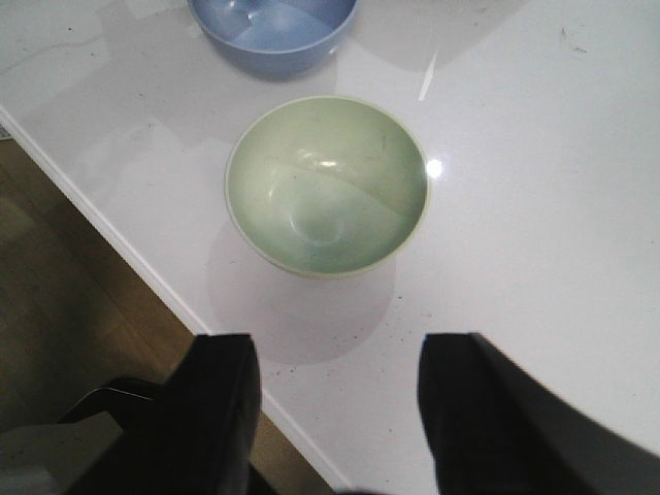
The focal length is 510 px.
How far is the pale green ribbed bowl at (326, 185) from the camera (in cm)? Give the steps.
Actual size ≈ 12.6 cm
Edge pixels: (260, 119), (393, 253)
Apparent size = √((393 − 260)² + (253 − 119)²) = 189 px
Distance from the camera = focal length × actual size / apparent size = 510 × 12.6 / 189 = 34.0 cm
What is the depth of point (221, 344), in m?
0.106
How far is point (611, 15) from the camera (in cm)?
47.4
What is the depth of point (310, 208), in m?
0.370
